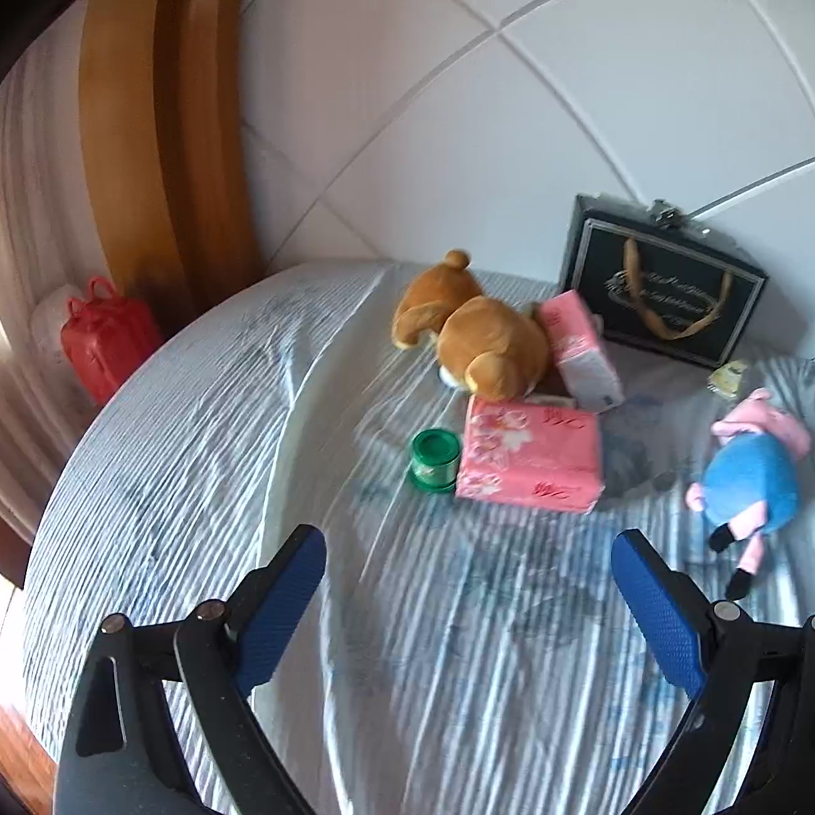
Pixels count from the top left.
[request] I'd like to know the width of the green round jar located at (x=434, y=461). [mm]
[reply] 37 mm
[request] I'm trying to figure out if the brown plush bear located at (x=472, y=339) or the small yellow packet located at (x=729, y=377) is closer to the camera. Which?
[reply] the brown plush bear
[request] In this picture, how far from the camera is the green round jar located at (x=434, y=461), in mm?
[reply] 280 mm
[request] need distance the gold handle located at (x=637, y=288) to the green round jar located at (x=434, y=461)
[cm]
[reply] 32.9 cm
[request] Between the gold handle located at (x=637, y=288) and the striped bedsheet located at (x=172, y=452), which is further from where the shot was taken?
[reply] the gold handle
